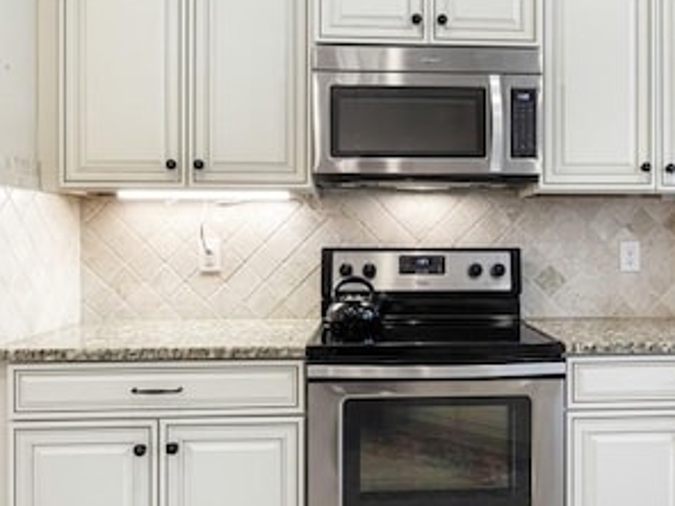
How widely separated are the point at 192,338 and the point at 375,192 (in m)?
0.90

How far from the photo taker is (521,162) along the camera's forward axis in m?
2.22

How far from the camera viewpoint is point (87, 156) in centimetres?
237

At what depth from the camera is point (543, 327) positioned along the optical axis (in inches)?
94.2

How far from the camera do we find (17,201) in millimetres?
2255

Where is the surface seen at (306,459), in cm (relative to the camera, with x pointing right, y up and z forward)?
(-8, -60, 203)

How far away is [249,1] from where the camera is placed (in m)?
2.34

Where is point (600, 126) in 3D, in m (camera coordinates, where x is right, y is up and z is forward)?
(0.93, 0.44, 2.32)

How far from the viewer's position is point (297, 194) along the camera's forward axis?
8.64 feet

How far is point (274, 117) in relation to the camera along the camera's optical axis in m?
2.35

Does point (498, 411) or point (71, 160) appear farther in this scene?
point (71, 160)

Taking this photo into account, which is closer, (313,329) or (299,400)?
(299,400)

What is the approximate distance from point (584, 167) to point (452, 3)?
28.3 inches

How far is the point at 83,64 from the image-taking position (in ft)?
7.74

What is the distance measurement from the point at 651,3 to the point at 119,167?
1.90 m

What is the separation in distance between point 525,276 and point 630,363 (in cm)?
70

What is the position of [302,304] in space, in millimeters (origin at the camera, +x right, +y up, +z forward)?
(-124, -198, 2688)

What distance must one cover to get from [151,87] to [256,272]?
77 cm

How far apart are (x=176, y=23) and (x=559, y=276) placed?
1.67m

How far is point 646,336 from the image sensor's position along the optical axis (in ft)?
6.90
